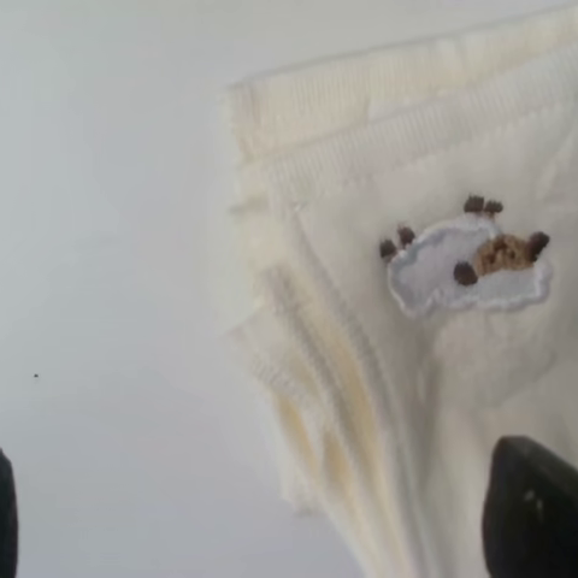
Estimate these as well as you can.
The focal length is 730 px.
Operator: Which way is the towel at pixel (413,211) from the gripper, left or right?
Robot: right
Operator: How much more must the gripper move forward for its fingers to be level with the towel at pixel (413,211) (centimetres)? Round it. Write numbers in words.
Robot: eleven centimetres
